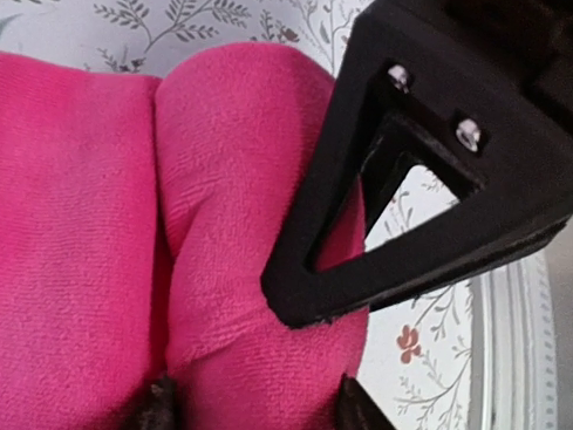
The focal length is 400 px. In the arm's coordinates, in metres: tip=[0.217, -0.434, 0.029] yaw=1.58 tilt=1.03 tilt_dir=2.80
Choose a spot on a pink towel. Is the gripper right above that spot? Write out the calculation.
Pink towel: at (39, 334)
Spot straight below the gripper: (254, 396)
Gap right in the image: about -0.054 m
Gap up in the image: about 0.011 m
Image right, in the arm's axes = (cos(yaw), sin(yaw)) = (cos(1.58), sin(1.58)) = (-0.009, 1.000)
Image up, in the arm's axes = (-sin(yaw), cos(yaw)) = (-1.000, -0.009)
Move = gap right * image right + gap up * image up = -0.054 * (-0.009, 1.000) + 0.011 * (-1.000, -0.009) = (-0.011, -0.054) m
Target = tip + move = (0.217, -0.434) + (-0.011, -0.054) = (0.206, -0.488) m
Length of the move = sqrt((-0.011)^2 + (-0.054)^2) = 0.055 m
Lined up (within 0.02 m)? 0.055 >= 0.02, so no
